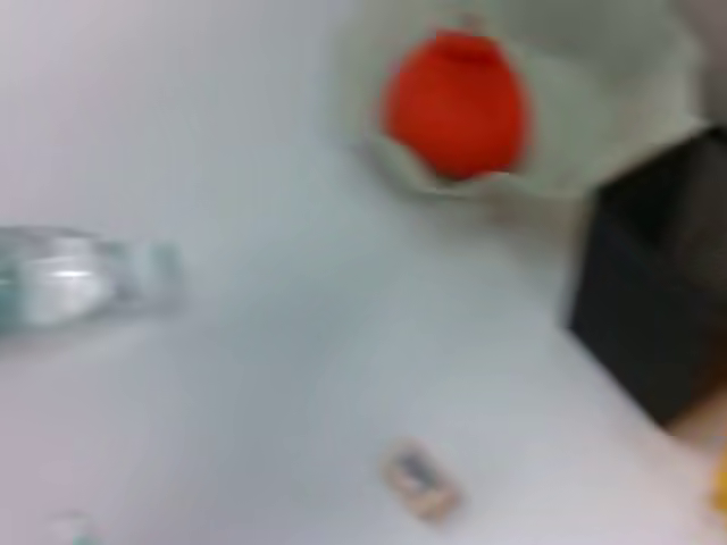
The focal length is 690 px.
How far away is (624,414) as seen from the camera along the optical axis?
34.1 cm

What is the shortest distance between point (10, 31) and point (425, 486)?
472 mm

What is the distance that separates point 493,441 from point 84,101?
367 mm

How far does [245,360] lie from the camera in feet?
1.224

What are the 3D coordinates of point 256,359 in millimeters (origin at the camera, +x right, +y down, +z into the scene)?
(-62, 46, 373)

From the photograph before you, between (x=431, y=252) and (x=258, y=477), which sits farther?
(x=431, y=252)

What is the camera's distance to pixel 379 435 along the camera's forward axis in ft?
1.127

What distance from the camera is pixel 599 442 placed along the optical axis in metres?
0.333

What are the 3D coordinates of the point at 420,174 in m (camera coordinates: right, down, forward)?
(0.029, -0.059, 0.407)

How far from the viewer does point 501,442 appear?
1.105 ft

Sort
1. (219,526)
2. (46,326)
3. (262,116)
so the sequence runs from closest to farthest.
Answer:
(219,526)
(46,326)
(262,116)

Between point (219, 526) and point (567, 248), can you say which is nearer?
point (219, 526)

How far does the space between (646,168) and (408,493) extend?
0.611ft

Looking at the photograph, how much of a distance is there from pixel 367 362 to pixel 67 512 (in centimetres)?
16.3

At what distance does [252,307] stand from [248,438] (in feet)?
0.254

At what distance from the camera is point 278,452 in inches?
13.52

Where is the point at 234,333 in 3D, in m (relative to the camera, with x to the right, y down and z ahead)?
(-0.076, 0.033, 0.383)

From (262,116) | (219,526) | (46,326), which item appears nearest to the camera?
(219,526)

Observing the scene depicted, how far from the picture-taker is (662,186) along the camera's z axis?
328mm

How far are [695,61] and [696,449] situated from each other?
0.793 ft

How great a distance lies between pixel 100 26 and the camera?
53.4 cm

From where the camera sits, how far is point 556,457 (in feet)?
1.084
